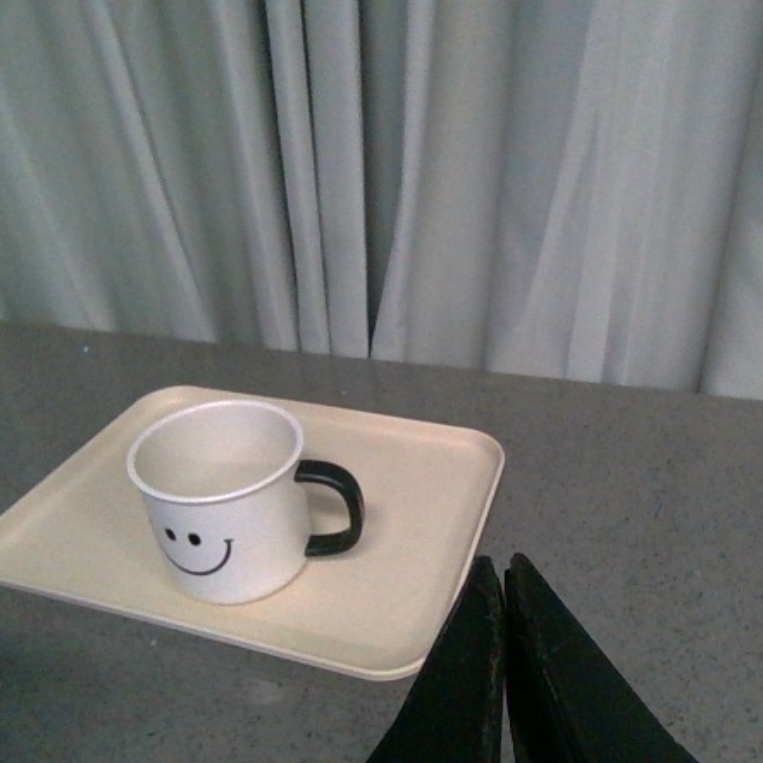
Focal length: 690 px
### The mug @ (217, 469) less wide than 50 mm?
No

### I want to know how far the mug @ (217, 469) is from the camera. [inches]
16.8 in

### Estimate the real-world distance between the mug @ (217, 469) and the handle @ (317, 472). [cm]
8.9 cm

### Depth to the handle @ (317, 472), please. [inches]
14.8 in

